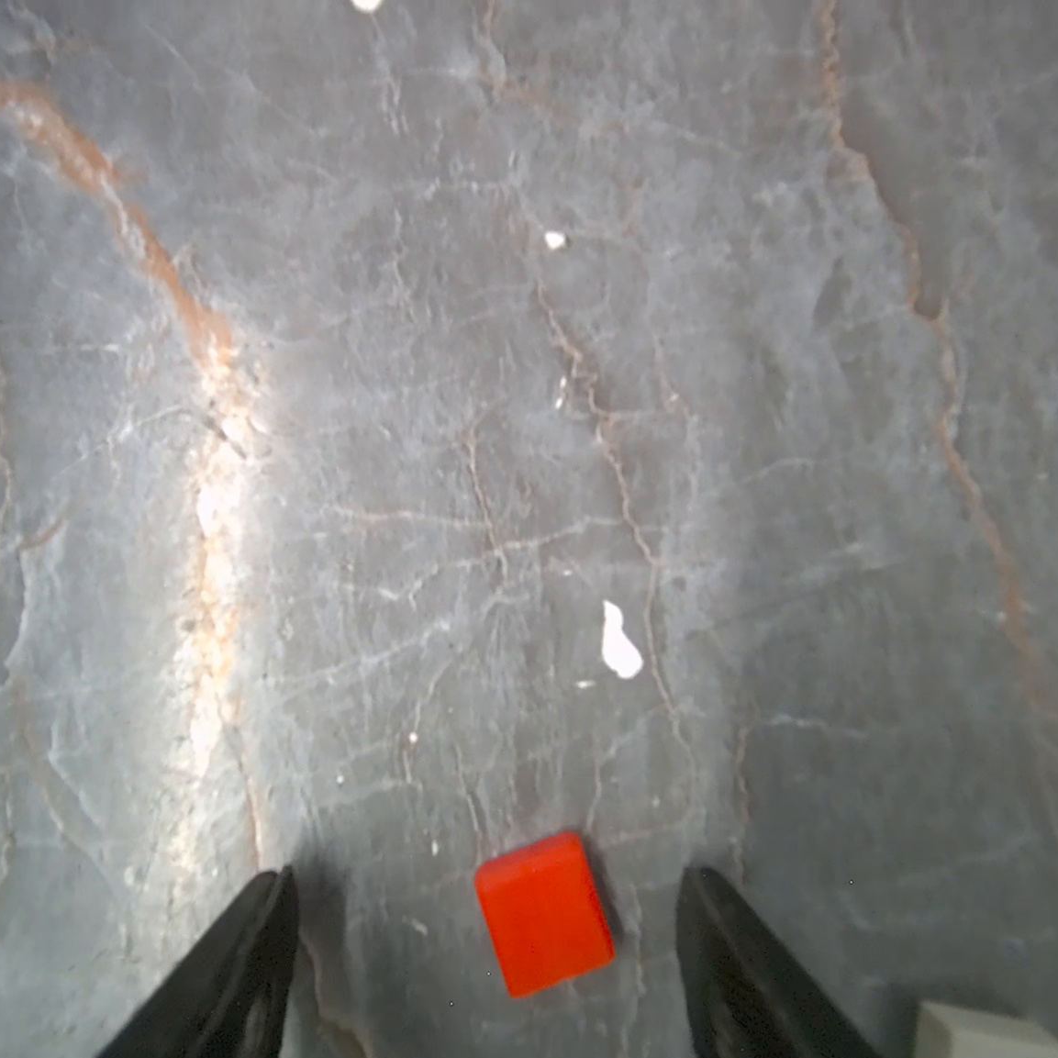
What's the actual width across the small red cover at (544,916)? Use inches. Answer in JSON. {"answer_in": 0.7}
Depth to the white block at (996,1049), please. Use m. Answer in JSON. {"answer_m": 0.088}
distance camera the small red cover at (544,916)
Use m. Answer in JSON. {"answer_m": 0.090}
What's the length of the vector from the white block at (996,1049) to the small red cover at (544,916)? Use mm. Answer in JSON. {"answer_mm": 67}
